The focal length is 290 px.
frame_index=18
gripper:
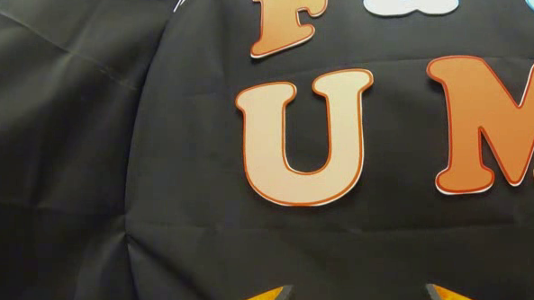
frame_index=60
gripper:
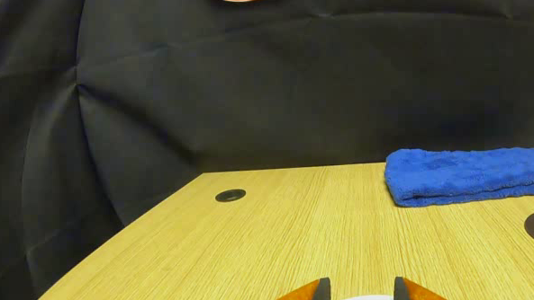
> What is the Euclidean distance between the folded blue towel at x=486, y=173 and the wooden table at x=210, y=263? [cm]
41.1 cm
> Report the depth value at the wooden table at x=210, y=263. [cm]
31.5 cm
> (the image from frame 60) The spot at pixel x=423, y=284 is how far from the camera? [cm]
20.5 cm
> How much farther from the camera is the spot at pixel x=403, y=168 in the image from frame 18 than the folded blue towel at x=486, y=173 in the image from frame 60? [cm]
17.6 cm
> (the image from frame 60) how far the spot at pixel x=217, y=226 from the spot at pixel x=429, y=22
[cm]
52.5 cm
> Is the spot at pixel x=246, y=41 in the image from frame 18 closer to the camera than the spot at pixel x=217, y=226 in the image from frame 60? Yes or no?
no
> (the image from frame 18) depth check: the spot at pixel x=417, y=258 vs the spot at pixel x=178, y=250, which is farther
the spot at pixel x=178, y=250
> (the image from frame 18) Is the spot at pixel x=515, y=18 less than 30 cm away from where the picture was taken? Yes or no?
no
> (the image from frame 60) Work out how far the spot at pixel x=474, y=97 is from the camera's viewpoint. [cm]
43.1 cm
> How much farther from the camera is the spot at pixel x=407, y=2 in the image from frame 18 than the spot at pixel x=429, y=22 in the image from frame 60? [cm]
15.3 cm
